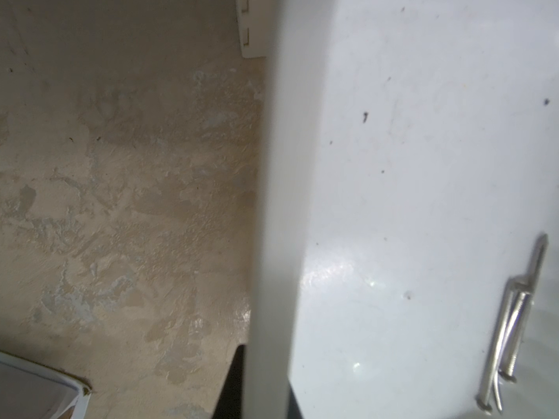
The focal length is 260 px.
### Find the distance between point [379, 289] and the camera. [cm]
Approximately 11.6 cm

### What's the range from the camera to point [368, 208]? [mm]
Approximately 106 mm

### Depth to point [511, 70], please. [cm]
Approximately 10.4 cm

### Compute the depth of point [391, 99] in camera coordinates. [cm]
Approximately 9.7 cm

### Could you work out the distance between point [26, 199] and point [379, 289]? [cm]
Approximately 21.1 cm

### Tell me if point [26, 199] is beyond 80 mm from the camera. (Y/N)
Y

